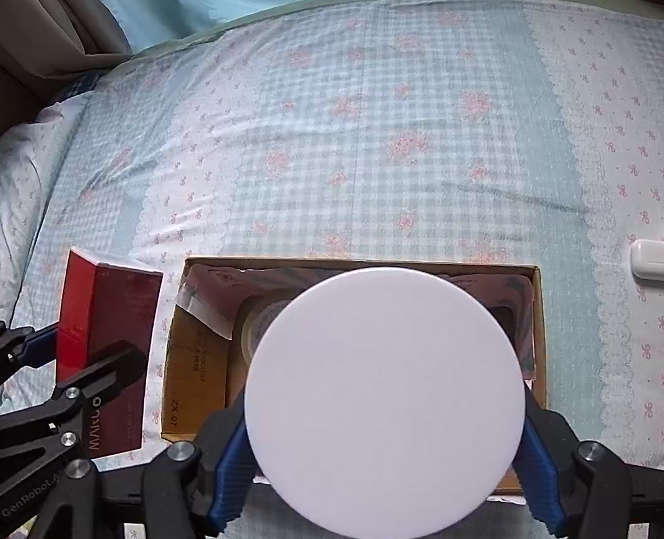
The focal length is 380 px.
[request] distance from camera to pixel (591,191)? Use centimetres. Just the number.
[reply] 34.1
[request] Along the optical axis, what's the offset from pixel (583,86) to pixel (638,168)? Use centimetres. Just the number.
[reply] -5.4
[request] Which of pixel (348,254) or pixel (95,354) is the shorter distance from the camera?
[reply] pixel (95,354)
